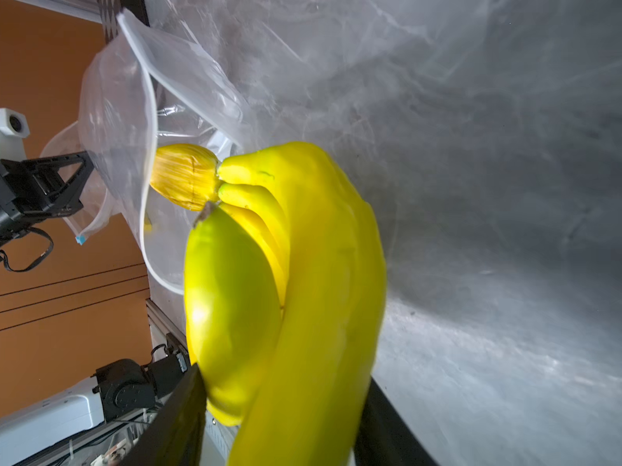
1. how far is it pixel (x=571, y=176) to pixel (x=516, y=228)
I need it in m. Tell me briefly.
Straight line: 0.026 metres.
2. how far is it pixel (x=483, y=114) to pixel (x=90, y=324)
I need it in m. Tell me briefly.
Straight line: 0.879 metres.
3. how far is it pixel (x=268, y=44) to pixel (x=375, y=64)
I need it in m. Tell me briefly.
Straight line: 0.111 metres.
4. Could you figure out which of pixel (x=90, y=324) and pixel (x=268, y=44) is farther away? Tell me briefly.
It would be pixel (x=90, y=324).
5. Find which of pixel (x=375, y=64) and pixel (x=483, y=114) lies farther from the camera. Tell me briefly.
That would be pixel (x=375, y=64).
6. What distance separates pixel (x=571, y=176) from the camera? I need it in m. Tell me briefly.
Somewhere near 0.116 metres.
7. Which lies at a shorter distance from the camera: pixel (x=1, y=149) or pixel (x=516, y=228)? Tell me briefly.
Pixel (x=516, y=228).
